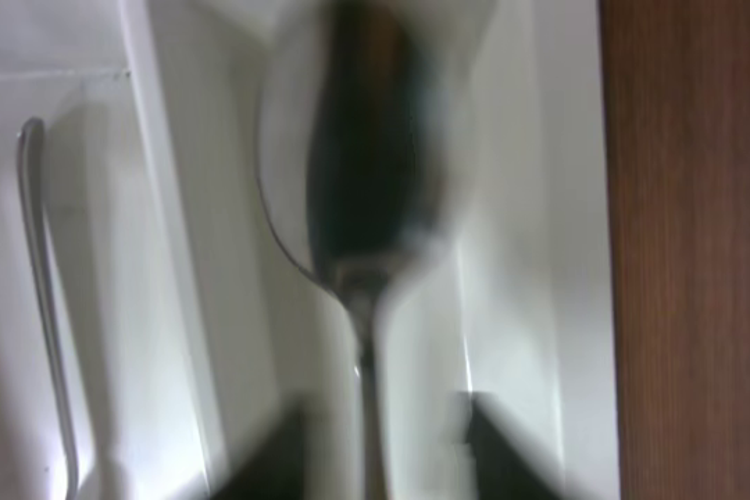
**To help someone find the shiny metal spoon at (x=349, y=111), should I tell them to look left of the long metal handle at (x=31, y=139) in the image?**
no

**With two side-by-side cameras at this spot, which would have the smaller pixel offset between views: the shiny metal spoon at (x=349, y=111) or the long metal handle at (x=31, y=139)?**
the long metal handle

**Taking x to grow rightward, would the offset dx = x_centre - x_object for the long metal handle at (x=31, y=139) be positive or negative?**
positive

